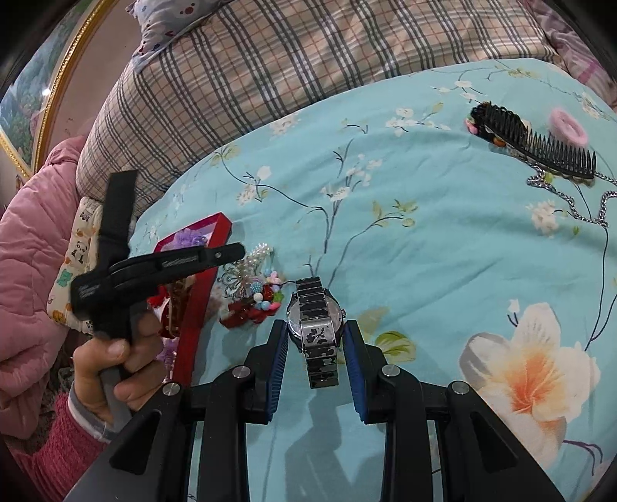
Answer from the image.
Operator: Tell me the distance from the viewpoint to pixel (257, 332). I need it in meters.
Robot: About 0.233 m from the camera.
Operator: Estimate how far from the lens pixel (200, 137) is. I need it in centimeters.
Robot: It's 42.9 cm away.
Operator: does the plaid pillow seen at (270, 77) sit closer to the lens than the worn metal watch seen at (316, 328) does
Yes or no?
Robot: no
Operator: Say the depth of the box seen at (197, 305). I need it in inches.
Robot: Approximately 10.8 in.
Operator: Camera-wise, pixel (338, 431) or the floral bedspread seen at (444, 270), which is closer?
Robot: Pixel (338, 431) is the nearer one.
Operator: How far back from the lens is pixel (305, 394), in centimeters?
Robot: Pixel (305, 394) sits about 16.0 cm away.
